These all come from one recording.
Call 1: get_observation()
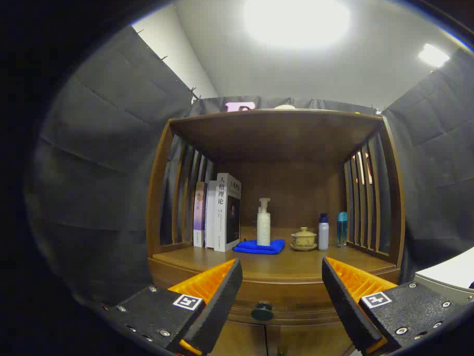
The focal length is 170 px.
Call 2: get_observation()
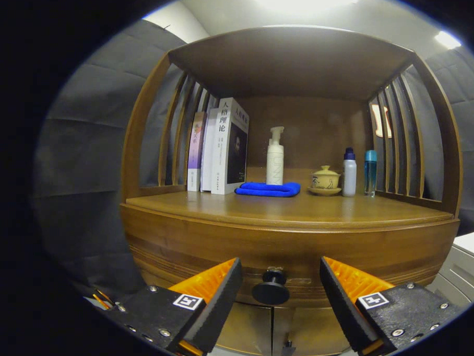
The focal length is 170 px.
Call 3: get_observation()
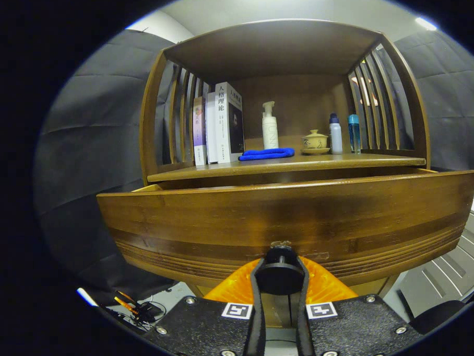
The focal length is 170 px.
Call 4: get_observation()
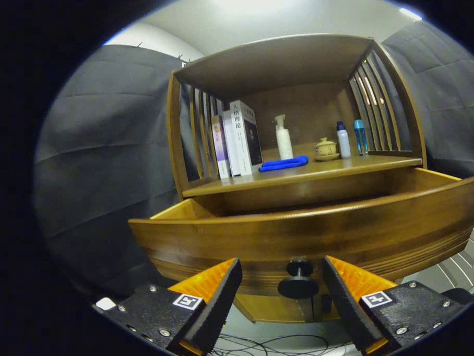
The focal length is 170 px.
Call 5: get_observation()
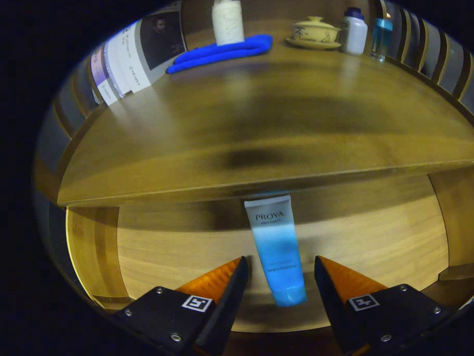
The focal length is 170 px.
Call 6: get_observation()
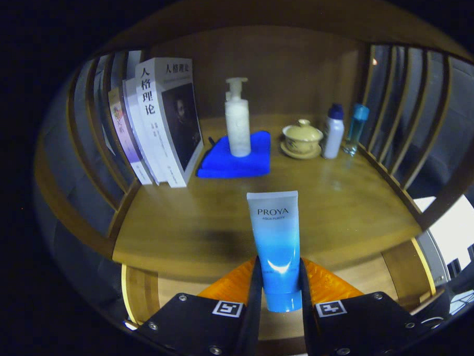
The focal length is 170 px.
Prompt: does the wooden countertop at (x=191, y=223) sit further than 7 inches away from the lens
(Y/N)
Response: Y

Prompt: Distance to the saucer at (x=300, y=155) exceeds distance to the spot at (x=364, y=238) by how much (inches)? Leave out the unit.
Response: 6.0

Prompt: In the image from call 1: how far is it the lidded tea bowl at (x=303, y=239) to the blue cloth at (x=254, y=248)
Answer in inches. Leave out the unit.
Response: 5.8

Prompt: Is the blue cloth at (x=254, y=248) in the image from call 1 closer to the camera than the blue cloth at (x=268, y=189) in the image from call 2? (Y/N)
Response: N

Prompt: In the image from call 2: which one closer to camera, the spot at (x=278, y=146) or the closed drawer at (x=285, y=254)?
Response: closed drawer at (x=285, y=254)

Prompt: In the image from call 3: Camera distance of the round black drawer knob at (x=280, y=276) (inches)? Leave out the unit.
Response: 3.9

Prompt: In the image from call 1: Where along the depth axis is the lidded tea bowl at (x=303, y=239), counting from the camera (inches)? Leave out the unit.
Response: 17.5

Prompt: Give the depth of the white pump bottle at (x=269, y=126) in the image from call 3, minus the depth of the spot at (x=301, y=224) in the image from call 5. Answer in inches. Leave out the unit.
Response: 12.3

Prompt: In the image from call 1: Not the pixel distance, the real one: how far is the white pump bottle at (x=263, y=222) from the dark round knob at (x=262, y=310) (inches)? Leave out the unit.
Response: 12.6

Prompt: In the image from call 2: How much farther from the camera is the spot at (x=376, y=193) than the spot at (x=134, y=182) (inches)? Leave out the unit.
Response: 3.0

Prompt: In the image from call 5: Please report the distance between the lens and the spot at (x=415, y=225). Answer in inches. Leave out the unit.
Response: 4.1

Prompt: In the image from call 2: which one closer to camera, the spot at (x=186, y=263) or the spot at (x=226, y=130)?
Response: spot at (x=186, y=263)

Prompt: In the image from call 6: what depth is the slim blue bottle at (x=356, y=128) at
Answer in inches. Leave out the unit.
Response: 11.6

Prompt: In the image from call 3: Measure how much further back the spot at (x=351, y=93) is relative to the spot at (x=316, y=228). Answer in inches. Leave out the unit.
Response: 12.3

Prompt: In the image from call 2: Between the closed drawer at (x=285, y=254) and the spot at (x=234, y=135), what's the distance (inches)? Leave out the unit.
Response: 13.2

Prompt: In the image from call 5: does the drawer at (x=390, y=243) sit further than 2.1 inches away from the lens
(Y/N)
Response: Y

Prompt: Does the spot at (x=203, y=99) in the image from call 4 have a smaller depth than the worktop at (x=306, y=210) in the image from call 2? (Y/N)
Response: N

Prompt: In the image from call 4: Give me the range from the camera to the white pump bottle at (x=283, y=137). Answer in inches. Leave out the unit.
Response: 20.3

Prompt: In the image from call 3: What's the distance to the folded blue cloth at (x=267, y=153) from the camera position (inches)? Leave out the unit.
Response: 17.4

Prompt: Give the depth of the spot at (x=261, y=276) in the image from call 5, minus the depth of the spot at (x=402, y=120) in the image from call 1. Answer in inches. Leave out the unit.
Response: -25.5

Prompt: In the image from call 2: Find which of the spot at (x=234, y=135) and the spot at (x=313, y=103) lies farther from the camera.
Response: spot at (x=313, y=103)

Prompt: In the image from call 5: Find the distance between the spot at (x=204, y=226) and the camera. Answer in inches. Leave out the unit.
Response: 6.8

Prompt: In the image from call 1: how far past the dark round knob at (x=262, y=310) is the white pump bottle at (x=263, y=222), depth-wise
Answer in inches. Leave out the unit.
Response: 11.7

